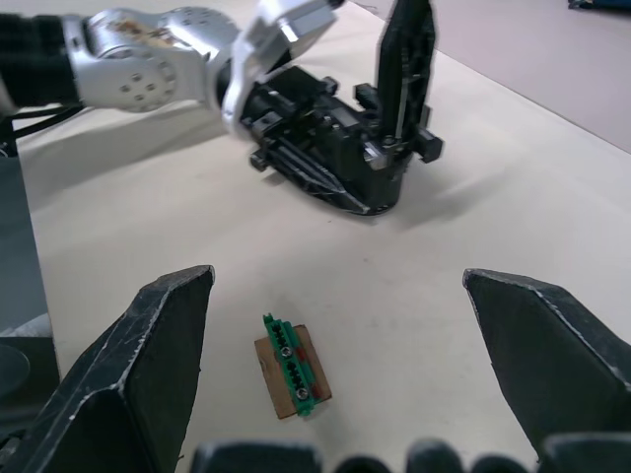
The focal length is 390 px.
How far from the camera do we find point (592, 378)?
0.061m

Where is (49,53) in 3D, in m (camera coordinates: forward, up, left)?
(0.246, 0.114, 0.170)

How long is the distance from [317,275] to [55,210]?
19.1 cm

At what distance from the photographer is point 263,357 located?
190 mm

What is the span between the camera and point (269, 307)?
20.9cm

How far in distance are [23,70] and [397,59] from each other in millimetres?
234

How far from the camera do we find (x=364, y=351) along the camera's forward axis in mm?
190

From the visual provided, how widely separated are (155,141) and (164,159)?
26mm

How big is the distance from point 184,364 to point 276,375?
0.370ft

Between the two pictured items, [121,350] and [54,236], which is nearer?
[121,350]

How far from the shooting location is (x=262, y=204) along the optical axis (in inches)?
10.22

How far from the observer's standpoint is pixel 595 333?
65 millimetres

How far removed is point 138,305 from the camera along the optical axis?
0.072 m

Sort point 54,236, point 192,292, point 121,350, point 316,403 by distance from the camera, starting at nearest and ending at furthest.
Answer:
point 121,350 → point 192,292 → point 316,403 → point 54,236

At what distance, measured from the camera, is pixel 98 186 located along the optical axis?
280 millimetres

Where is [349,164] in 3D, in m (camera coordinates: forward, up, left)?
(0.229, 0.040, -0.020)

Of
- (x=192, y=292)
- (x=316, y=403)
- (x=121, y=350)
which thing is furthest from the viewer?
(x=316, y=403)

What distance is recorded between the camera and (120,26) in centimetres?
25.5

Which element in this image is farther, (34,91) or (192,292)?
(34,91)

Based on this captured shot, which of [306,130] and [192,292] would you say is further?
[306,130]

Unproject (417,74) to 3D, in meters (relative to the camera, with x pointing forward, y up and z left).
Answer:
(0.185, 0.075, -0.049)

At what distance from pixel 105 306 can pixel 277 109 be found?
156 millimetres

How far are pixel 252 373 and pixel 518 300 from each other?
0.454 feet
